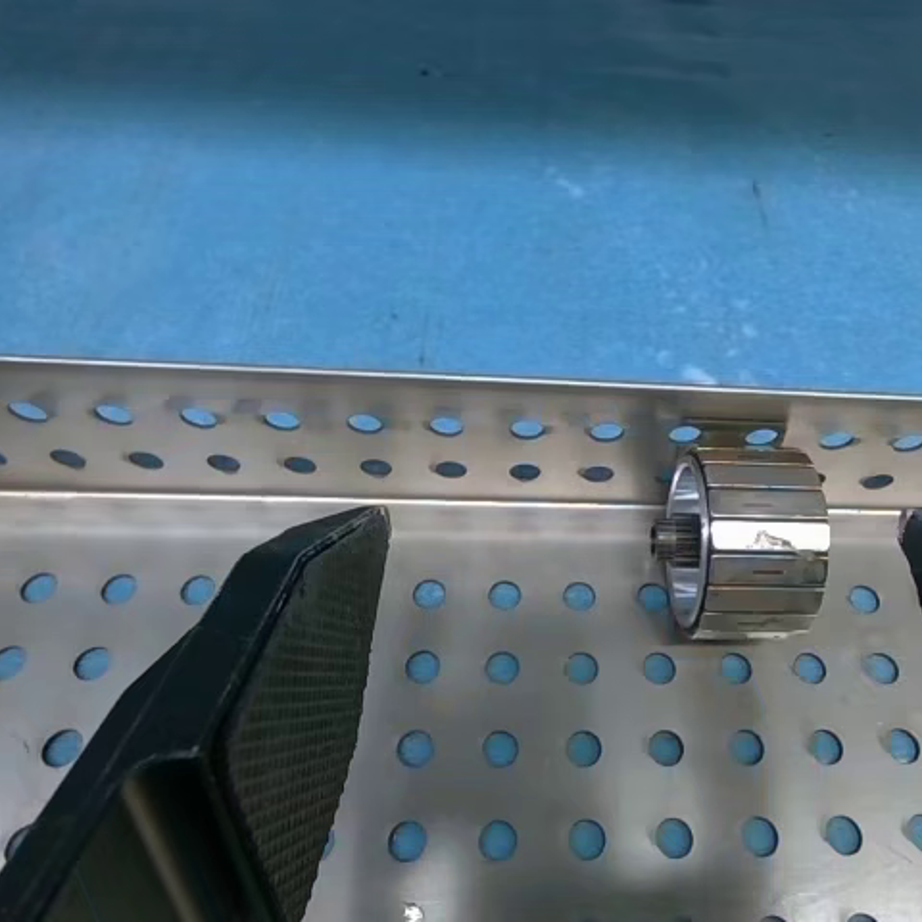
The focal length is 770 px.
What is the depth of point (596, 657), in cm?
14.0
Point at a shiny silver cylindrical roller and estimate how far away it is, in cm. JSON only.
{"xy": [742, 538], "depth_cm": 12.5}
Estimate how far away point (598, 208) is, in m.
0.211
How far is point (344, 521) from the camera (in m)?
0.091
